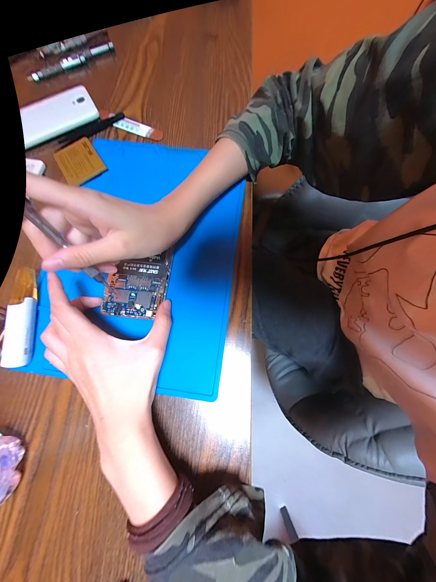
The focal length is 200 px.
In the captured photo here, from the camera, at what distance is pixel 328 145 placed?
24.0 cm

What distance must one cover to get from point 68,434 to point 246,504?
17.5 centimetres

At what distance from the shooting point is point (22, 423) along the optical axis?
19.7cm

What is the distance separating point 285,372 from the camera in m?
0.528

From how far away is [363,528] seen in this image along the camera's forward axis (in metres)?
0.719

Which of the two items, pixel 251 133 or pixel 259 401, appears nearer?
pixel 251 133

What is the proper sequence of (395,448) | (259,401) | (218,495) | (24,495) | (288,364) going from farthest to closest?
(259,401) > (288,364) > (395,448) > (24,495) > (218,495)

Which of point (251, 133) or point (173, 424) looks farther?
point (251, 133)

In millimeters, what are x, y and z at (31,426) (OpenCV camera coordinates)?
(-185, 134, 196)

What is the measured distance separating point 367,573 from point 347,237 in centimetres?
49.3

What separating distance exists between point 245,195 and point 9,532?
1.380ft

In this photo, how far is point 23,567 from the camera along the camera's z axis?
169 millimetres

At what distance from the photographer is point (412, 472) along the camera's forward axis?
0.330 m

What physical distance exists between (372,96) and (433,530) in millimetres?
363

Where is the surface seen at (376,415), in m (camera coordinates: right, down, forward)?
(0.320, 0.252, 0.399)

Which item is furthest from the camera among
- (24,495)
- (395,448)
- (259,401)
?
(259,401)

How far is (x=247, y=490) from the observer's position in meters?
0.178

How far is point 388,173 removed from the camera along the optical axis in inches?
8.44

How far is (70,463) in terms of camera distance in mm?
188

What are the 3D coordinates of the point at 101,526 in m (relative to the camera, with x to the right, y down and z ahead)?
(-0.103, 0.208, 0.176)

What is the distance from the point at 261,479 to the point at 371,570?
808 millimetres

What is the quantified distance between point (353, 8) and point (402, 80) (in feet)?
0.212
